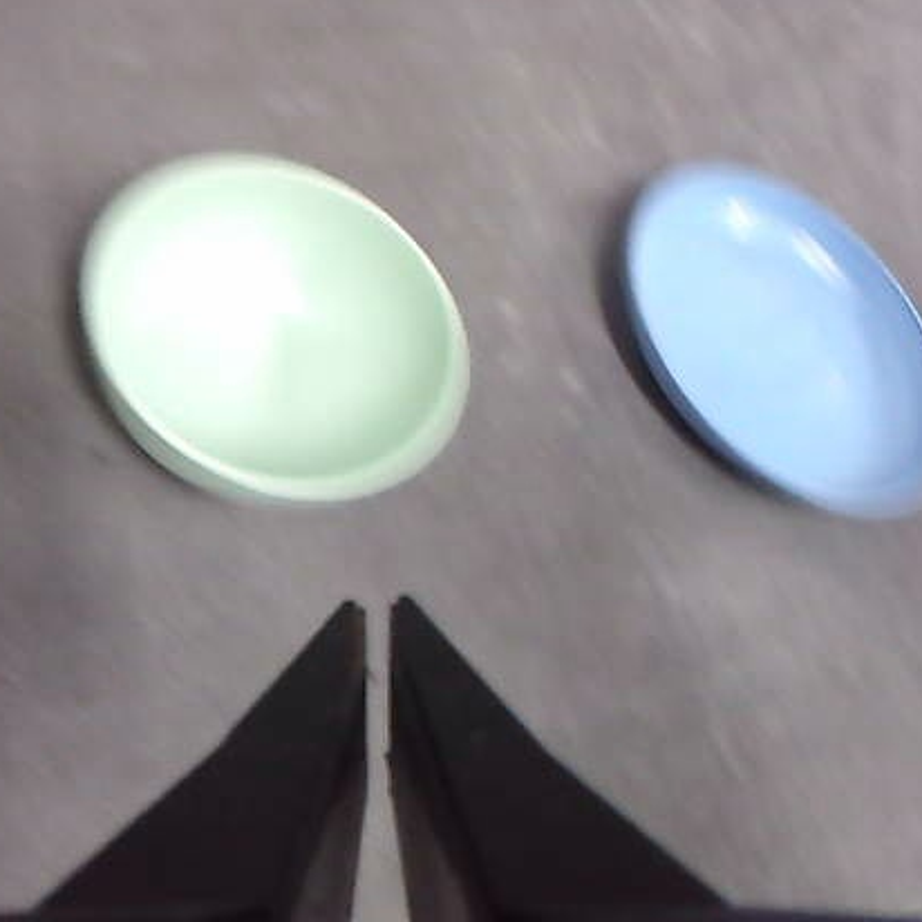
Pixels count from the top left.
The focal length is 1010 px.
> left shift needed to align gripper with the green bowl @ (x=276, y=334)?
yes
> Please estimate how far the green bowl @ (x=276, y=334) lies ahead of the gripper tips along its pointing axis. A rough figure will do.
Approx. 28 centimetres.
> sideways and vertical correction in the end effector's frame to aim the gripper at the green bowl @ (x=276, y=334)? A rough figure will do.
Left: 4 centimetres and down: 5 centimetres.
